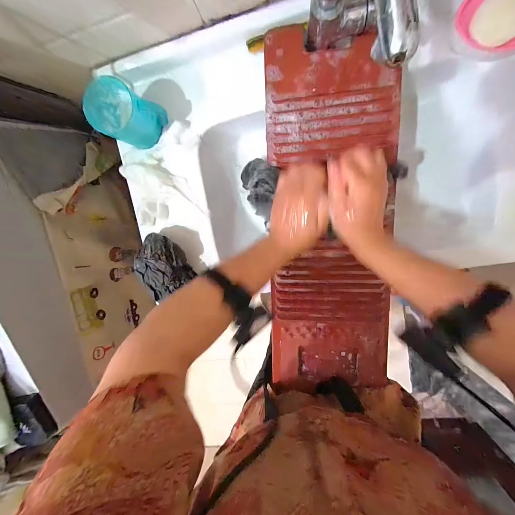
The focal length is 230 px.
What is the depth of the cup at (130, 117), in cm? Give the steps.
Opposite edges: (85, 90), (160, 138)
Physical size ≈ 15.2 cm
Size in pixels = √((160 − 85)² + (138 − 90)²) = 89 px
Depth = focal length × physical size / size in pixels = 230 × 15.2 / 89 = 39.3 cm
